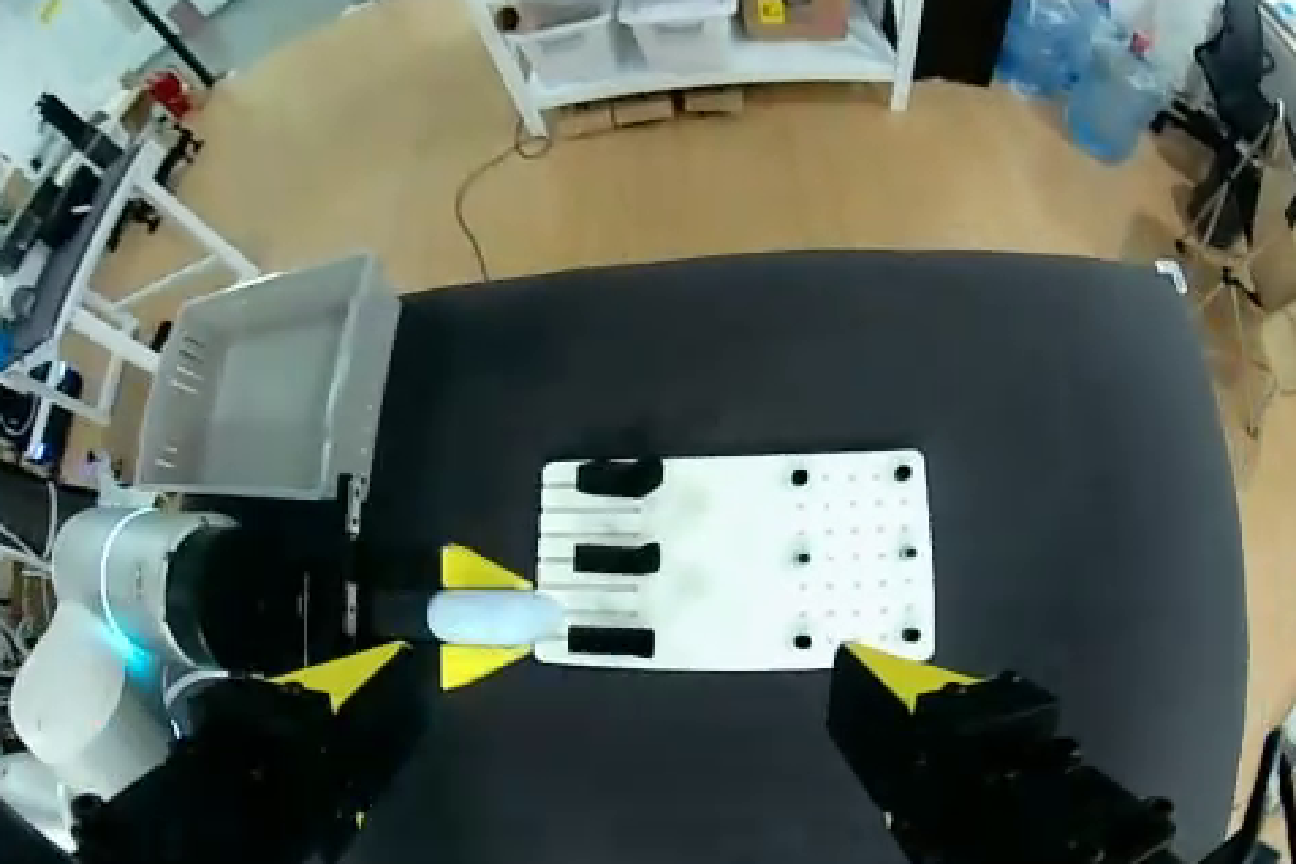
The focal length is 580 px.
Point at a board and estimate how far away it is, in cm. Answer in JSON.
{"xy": [745, 561], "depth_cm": 40.5}
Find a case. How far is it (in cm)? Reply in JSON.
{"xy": [493, 618], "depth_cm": 21.4}
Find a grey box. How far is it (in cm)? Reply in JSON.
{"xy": [273, 376], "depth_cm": 56.5}
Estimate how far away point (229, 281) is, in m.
1.742
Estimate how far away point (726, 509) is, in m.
0.418
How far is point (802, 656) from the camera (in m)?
0.377
